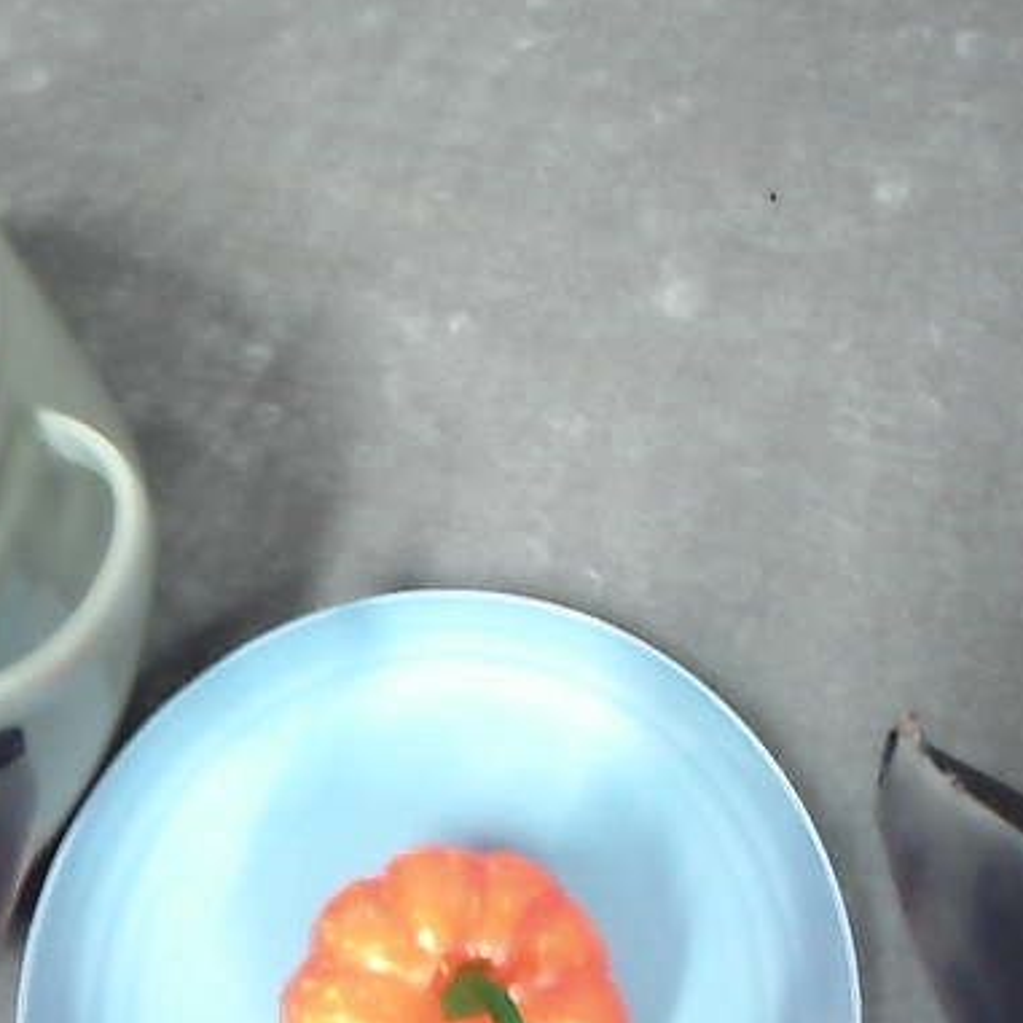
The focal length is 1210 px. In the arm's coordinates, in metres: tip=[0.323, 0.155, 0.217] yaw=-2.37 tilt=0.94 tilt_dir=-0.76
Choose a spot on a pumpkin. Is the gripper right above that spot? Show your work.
Pumpkin: pixel (452, 1005)
Going straight down, the gripper lands at: (486, 1019)
Offset right in the image: about -0.007 m
Offset up in the image: about 0.003 m
Image right, in the arm's axes = (cos(yaw), sin(yaw)) = (cos(-2.37), sin(-2.37)) = (-0.717, -0.697)
Image up, in the arm's axes = (-sin(yaw), cos(yaw)) = (0.697, -0.717)
Move = offset right * image right + offset up * image up = -0.007 * (-0.717, -0.697) + 0.003 * (0.697, -0.717) = (0.007, 0.003) m
Target = tip + move = (0.323, 0.155) + (0.007, 0.003) = (0.330, 0.158) m
Length of the move = sqrt(0.007^2 + 0.003^2) = 0.008 m
Lined up (within 0.02 m)? 0.008 < 0.02, so yes
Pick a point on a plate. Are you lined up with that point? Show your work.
Plate: pixel (683, 774)
Going straight down, the gripper lands at: (486, 1019)
Offset right in the image: about 0.053 m
Offset up in the image: about 0.071 m
Image right, in the arm's axes = (cos(yaw), sin(yaw)) = (cos(-2.37), sin(-2.37)) = (-0.717, -0.697)
Image up, in the arm's axes = (-sin(yaw), cos(yaw)) = (0.697, -0.717)
Move = offset right * image right + offset up * image up = 0.053 * (-0.717, -0.697) + 0.071 * (0.697, -0.717) = (0.011, -0.088) m
Target = tip + move = (0.323, 0.155) + (0.011, -0.088) = (0.334, 0.067) m
Length of the move = sqrt(0.011^2 + (-0.088)^2) = 0.089 m
Lined up (within 0.02 m)? 0.089 >= 0.02, so no
